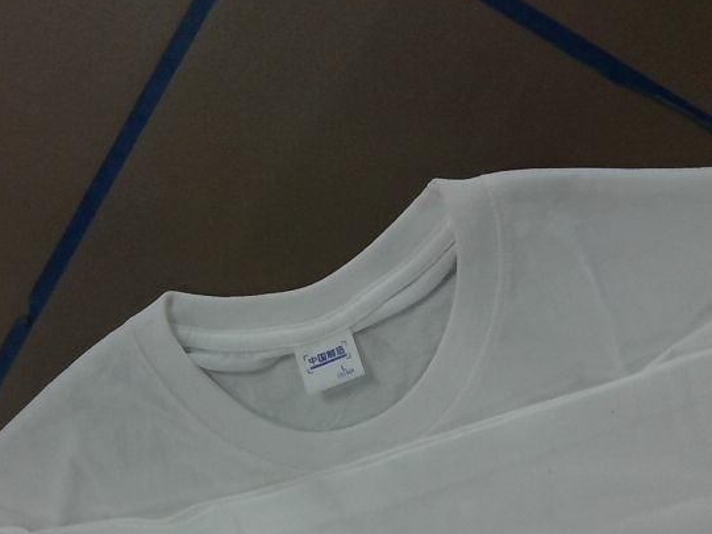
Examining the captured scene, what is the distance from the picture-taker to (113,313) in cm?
31.9

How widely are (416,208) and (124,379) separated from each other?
17.1cm

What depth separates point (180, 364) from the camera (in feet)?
1.001

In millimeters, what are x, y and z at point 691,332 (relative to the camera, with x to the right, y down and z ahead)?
(152, 30, 272)

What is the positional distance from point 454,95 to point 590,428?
0.168 m

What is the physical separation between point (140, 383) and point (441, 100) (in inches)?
8.10

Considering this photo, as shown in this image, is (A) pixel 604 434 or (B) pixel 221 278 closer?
(A) pixel 604 434

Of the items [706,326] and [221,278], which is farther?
[221,278]

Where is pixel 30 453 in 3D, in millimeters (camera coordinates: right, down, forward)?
(-173, 99, 325)

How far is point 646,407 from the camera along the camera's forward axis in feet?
0.887

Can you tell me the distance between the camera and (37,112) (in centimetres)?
32.3

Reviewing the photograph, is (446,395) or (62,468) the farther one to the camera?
(62,468)

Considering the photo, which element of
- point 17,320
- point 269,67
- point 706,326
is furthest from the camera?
point 17,320

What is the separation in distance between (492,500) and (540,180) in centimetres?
15.0

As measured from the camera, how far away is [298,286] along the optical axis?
307 millimetres

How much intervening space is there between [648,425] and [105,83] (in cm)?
31.2

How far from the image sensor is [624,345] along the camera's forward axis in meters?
0.276

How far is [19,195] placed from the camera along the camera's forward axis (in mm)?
324

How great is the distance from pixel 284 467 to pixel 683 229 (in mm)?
220

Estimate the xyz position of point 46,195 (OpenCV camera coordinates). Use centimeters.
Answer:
(-16.2, -3.7, 32.2)

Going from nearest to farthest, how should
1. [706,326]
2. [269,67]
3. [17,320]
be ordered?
[706,326] < [269,67] < [17,320]

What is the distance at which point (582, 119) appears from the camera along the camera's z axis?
28.5 centimetres

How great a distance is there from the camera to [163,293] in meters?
0.316
